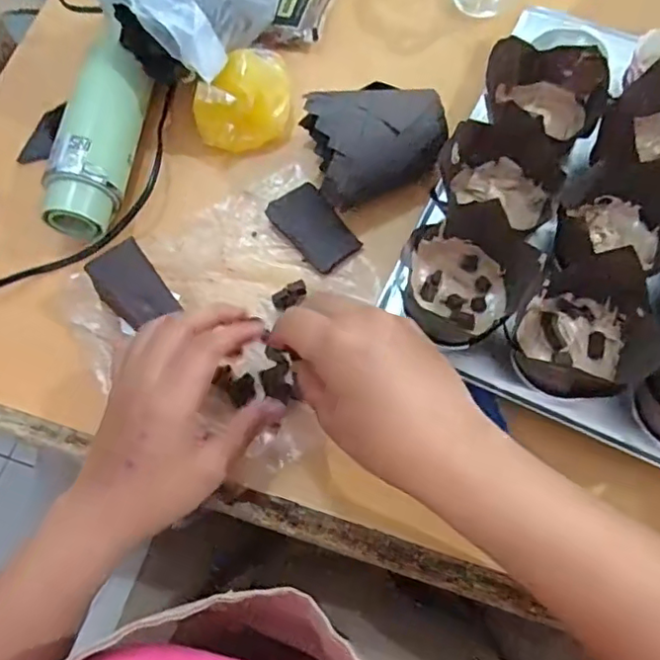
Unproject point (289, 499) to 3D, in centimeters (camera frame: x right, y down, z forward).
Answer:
(-2.5, 10.5, 37.2)

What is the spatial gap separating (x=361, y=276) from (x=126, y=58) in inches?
9.77

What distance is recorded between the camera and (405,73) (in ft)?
1.631

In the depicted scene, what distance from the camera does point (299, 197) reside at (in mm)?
452

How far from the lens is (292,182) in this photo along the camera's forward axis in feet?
1.500

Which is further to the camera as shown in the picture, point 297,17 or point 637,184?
point 297,17

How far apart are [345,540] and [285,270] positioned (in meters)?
0.190

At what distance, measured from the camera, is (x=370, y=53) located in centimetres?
50.7

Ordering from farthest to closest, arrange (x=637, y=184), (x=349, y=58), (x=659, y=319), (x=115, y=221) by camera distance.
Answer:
(x=349, y=58) → (x=115, y=221) → (x=637, y=184) → (x=659, y=319)

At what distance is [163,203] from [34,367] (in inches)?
5.90

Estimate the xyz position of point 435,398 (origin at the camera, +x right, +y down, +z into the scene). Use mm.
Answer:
(50, 33, 283)

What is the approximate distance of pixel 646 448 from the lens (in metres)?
0.357

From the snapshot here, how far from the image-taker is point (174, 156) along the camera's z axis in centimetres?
47.2

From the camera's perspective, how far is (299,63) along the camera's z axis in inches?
18.95

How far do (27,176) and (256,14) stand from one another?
0.742ft

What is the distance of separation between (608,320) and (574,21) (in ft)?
0.855

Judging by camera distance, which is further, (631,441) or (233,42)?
(233,42)

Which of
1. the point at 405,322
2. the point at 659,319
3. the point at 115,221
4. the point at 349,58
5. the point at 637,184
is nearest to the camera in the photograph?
the point at 405,322

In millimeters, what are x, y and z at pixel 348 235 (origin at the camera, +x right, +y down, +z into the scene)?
(13, -69, 438)

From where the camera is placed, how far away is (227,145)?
1.534 feet

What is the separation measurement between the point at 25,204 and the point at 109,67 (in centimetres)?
13.1

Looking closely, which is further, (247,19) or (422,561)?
(247,19)

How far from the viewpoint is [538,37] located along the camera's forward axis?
1.555ft
